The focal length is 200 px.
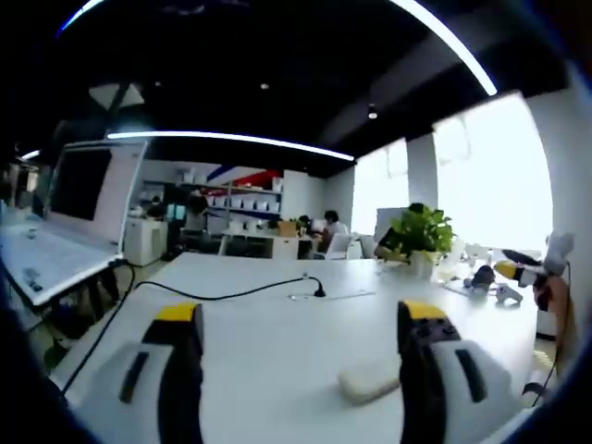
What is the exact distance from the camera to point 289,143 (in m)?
3.651

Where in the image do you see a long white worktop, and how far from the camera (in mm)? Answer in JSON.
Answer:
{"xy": [277, 305], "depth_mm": 463}

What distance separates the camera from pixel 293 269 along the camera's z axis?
90.1 centimetres

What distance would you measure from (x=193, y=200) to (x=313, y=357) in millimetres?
4457

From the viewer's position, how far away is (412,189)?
8.806 ft

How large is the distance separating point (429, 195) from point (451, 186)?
0.390 metres

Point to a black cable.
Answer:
(222,297)

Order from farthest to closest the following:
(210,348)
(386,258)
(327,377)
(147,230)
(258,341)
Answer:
1. (147,230)
2. (386,258)
3. (258,341)
4. (210,348)
5. (327,377)

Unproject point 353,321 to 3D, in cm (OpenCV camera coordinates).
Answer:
(12.1, 23.7, 39.2)

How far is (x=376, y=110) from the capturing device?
2513 mm

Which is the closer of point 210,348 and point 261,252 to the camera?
point 210,348

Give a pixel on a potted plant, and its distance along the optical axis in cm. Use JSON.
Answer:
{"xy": [418, 242], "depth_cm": 87.4}

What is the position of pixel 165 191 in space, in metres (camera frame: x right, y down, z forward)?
(-2.626, -0.537, 3.029)

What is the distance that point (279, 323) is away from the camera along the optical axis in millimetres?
369

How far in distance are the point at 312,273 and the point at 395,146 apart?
3.215 metres

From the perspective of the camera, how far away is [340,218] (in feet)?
15.235

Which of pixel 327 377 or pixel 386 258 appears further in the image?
pixel 386 258

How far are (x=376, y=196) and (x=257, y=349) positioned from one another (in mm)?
3692

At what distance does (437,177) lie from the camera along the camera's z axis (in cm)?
223.1

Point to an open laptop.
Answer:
(55, 222)

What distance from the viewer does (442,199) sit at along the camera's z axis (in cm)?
218.0
